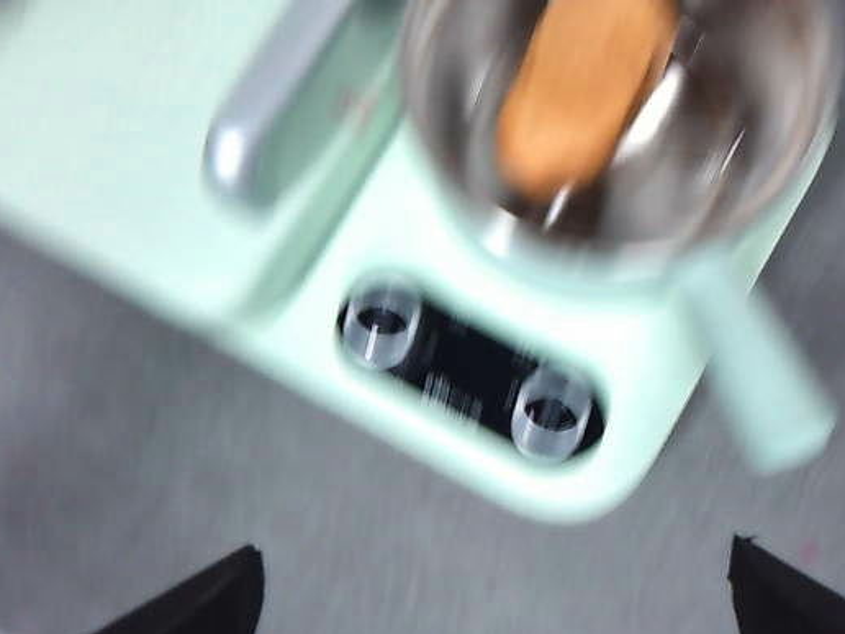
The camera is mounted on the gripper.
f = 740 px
[request] Is the target, the orange-brown potato seen at (582, 84), left or right of where the fingers are?
[reply] For the orange-brown potato seen at (582, 84), it's right.
[request] Give me the range from the camera to the orange-brown potato seen at (582, 84). Answer in centimeters. A rough figure will do.
[reply] Around 27 cm.
[request] by how far is the orange-brown potato seen at (582, 84) above or below the gripper axis in the wrist cam image
Answer in centimeters. A rough figure will do.
[reply] 8 cm up relative to the gripper axis.
